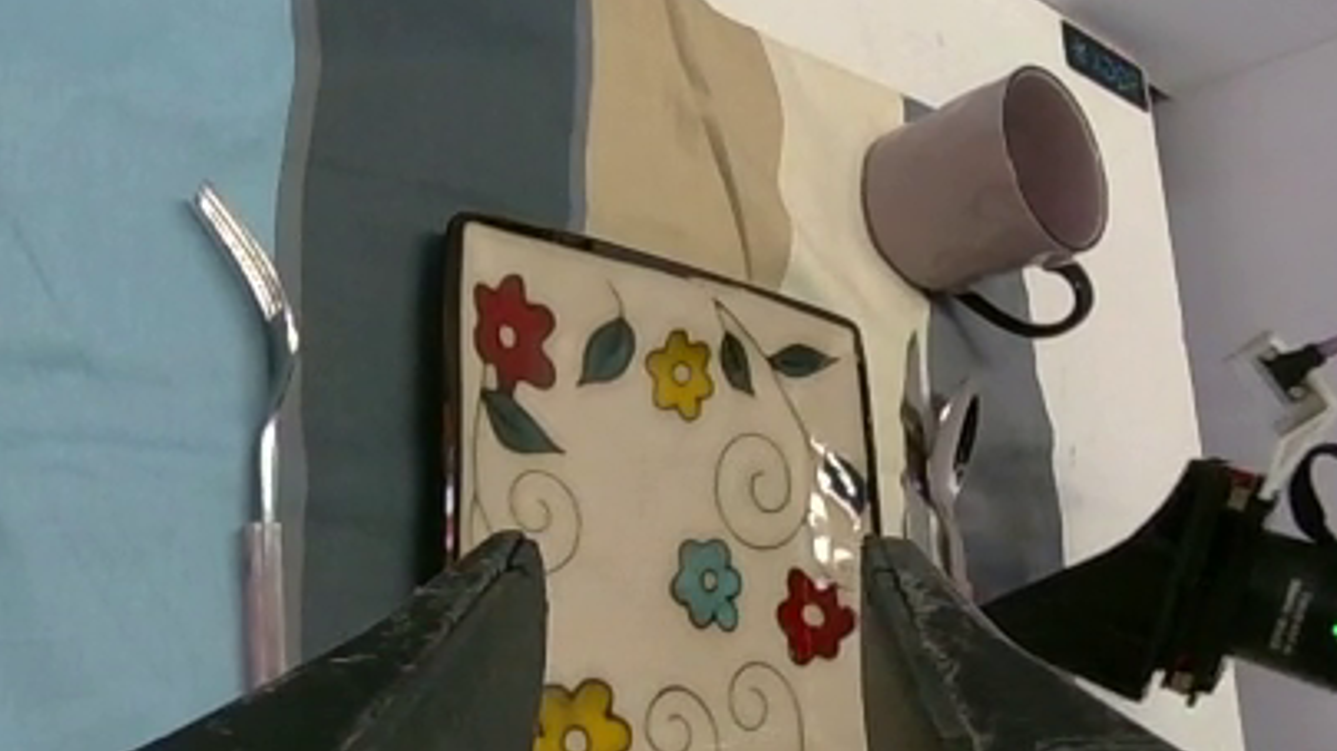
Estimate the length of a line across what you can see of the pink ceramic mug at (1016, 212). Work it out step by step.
Real span: about 11.1 cm
Opposite edges: (900, 271), (1104, 169)
Span in pixels = sqrt((1104 - 900)^2 + (271 - 169)^2) = 228 px
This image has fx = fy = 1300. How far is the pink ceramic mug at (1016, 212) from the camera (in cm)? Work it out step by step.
Depth = focal length * real span / span in pixels = 1300 * 11.1 / 228 = 63.3 cm
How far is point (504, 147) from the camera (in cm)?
46.5
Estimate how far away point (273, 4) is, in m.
0.411
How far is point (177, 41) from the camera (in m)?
0.385
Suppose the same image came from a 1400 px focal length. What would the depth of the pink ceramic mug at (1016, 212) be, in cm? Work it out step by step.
Depth = focal length * real span / span in pixels = 1400 * 11.1 / 228 = 68.2 cm
